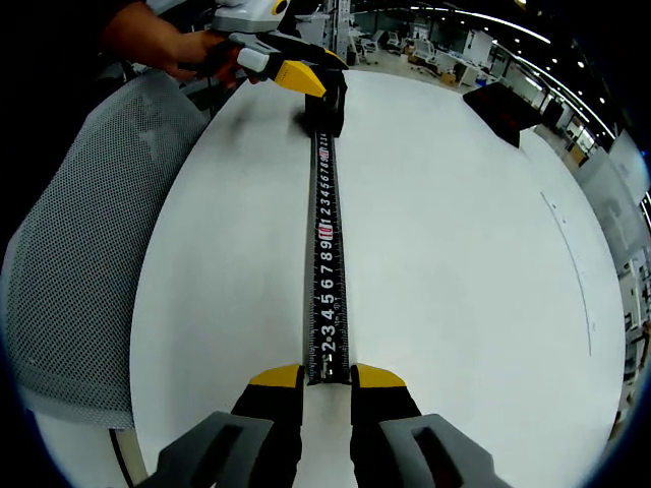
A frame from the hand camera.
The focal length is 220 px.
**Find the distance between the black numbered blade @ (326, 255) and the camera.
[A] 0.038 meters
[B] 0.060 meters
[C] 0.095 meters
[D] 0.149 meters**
D

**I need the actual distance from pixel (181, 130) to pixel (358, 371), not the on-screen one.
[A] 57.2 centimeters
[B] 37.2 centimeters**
B

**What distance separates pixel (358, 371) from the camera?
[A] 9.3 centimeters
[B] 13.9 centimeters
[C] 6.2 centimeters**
A

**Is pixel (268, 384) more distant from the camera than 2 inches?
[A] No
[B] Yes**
B

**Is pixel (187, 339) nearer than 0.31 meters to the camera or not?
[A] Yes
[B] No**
A

